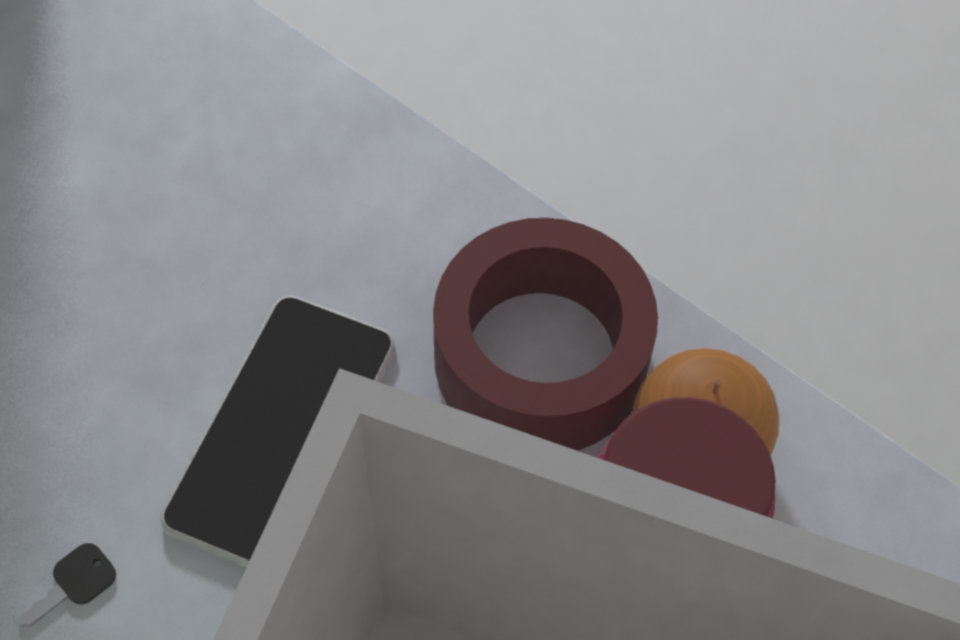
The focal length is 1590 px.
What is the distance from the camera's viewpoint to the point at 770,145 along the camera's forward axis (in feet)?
6.102

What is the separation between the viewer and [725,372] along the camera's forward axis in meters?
0.751

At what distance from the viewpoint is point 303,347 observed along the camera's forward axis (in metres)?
0.816

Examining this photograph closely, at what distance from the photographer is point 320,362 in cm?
81.2

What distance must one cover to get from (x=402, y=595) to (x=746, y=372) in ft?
0.633

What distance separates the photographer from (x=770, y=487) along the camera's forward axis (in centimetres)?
64.9

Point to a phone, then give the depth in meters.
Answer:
[267, 424], 0.795 meters

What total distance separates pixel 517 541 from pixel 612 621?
6.8 cm

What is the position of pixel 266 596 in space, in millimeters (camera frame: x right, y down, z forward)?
(-72, 93, 534)

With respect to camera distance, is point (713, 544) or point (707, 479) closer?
point (713, 544)

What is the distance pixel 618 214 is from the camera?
5.944 feet

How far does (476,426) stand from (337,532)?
7.4 centimetres

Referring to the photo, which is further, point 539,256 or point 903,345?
point 903,345

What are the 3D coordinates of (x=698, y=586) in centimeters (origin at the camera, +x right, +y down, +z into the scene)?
(8.1, 9.9, 59.1)

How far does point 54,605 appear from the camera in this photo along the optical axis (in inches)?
29.72

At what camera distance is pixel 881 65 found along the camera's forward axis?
1918 millimetres

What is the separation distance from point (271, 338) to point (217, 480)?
0.268 feet

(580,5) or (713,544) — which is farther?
(580,5)
